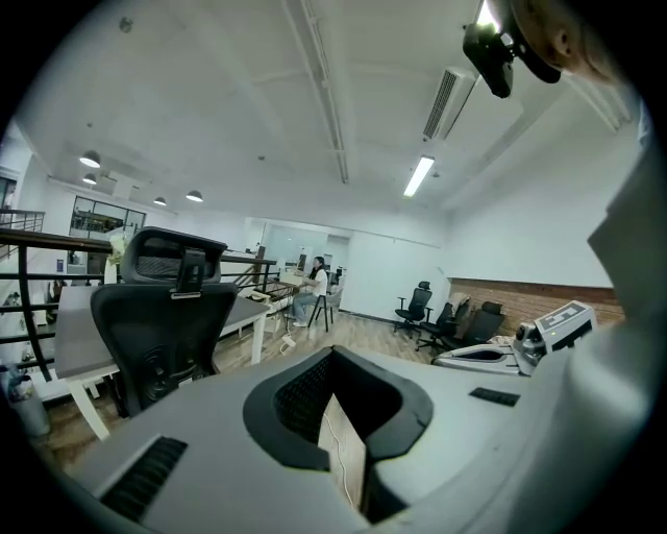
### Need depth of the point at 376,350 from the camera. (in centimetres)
Roughly 218.3 centimetres from the viewpoint.

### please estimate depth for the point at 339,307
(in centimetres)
The point at 339,307 sits about 387.0 centimetres away.

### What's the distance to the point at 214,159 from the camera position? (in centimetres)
Its depth is about 297.1 centimetres.

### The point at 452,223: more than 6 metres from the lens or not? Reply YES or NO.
NO

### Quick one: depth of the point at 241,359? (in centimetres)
Around 136.5 centimetres.

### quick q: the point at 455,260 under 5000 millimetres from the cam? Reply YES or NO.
YES

